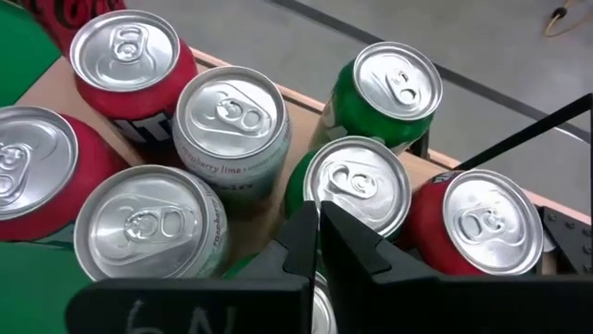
Please tell me the depth of the point at (x=328, y=157) as seen from the camera. Report lengths in inches. Number only. 5.9
Which of these two is further from the camera: the point at (x=392, y=32), the point at (x=143, y=257)? point at (x=392, y=32)
distance camera the point at (x=394, y=53)
Report lengths in inches. Number only. 7.2
Say how far the point at (x=470, y=102) is from the point at (x=470, y=41). Report lengths in inches. Number only. 16.2
Checking: how far is the point at (x=382, y=122) from the point at (x=392, y=32) (inches)? Number only. 63.9
Compute the depth of the point at (x=470, y=41) in camera coordinates. Report lengths in inches. Number only. 64.1
Of the point at (x=382, y=122) and the point at (x=470, y=102), which has the smaller depth? point at (x=382, y=122)
